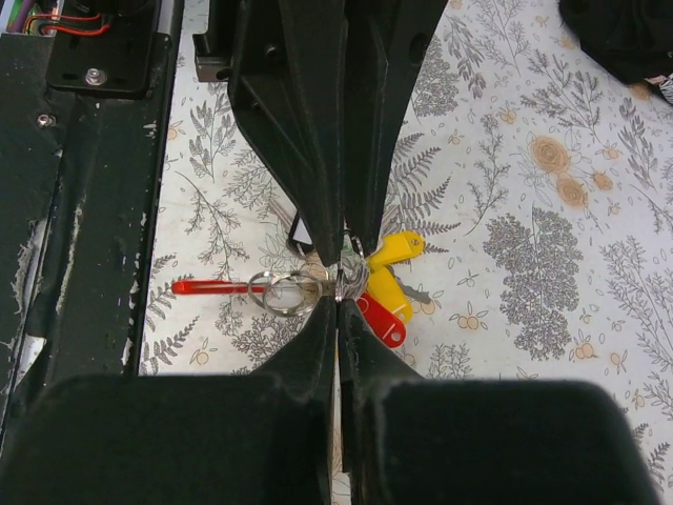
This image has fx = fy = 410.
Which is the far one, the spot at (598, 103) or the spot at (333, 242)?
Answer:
the spot at (598, 103)
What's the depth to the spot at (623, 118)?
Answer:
roughly 411 mm
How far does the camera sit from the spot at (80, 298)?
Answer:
roughly 263 mm
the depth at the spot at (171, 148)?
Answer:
roughly 311 mm
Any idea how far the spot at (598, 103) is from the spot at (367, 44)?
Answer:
roughly 384 mm
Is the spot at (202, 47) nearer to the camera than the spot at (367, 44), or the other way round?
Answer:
the spot at (367, 44)
